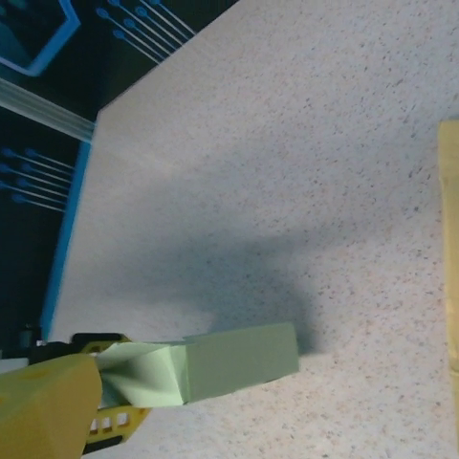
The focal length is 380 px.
**Question:** Along the approach vector, what's the offset from the TCP to the box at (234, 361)?
**Answer:** 4.8 inches more.

**Question:** sideways offset the box vs gripper
**Answer:** 1.3 inches to the left to line up with the box.

